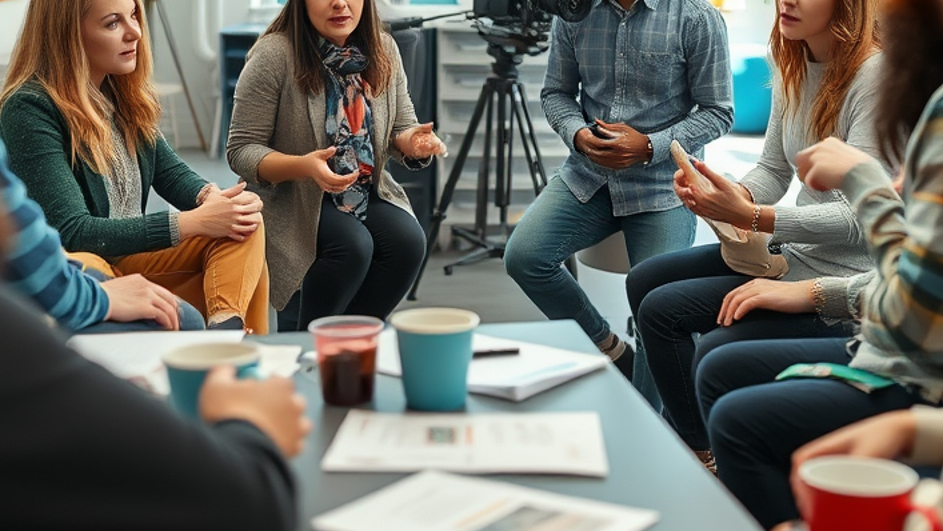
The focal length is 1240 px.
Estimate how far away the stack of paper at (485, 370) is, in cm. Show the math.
Endpoints: (381, 333), (596, 370)
Physical span ≈ 27.0 cm
Apparent span = sqrt((596 - 381)^2 + (370 - 333)^2) = 218 px
Depth = focal length * physical span / apparent span = 1240 * 27.0 / 218 = 153.6 cm
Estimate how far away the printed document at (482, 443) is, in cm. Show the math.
Endpoints: (330, 442), (604, 444)
Physical span ≈ 28.3 cm
Apparent span = sqrt((604 - 330)^2 + (444 - 442)^2) = 274 px
Depth = focal length * physical span / apparent span = 1240 * 28.3 / 274 = 128.1 cm
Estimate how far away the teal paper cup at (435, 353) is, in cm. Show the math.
Endpoints: (435, 307), (435, 411)
Physical span ≈ 11.6 cm
Apparent span = 411 - 307 = 104 px
Depth = focal length * physical span / apparent span = 1240 * 11.6 / 104 = 138.3 cm
